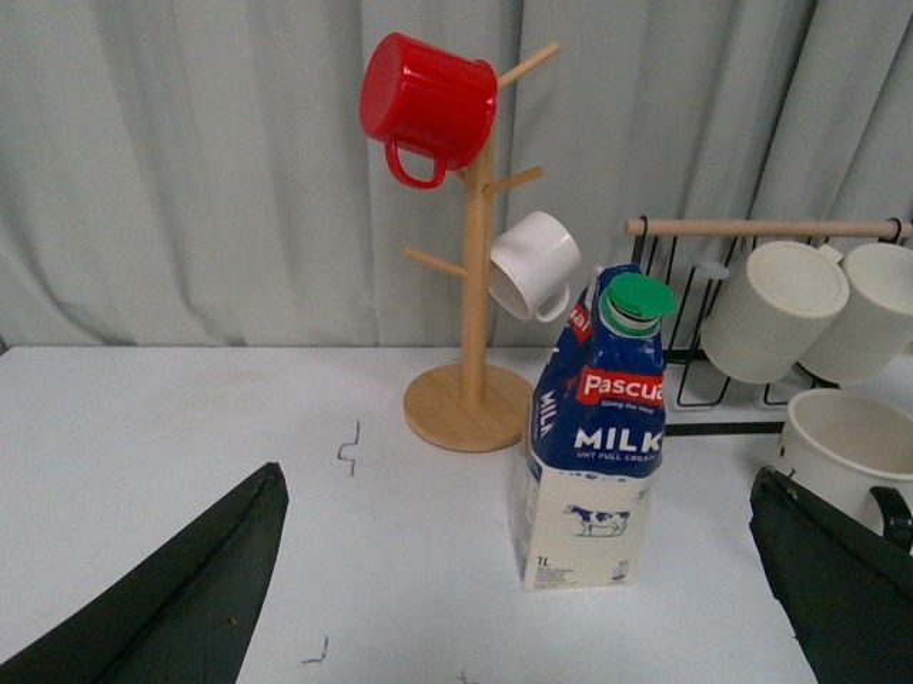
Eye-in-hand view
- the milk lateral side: right
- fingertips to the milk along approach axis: 6 inches
